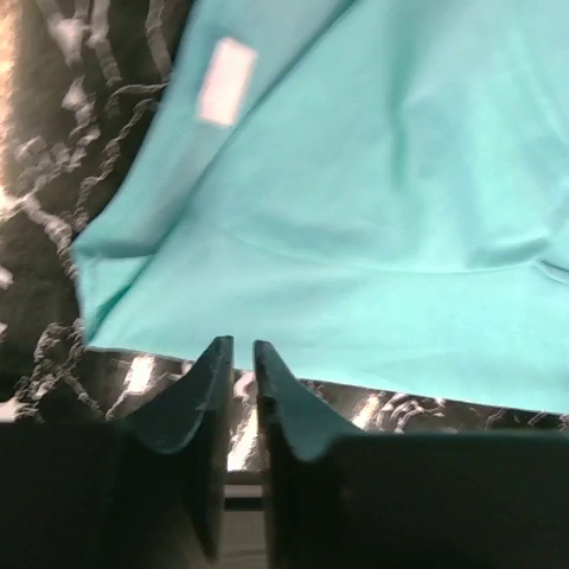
- If the cloth at (403, 218) were pushed directly away from the centre of the photo, which way would it move in the image, left or right?
[1] left [2] right
- 2
- Compared with the spot now at the image centre, does the cloth at (403, 218) slip out of the picture later or earlier when the camera turns left?
[1] later [2] earlier
- 2
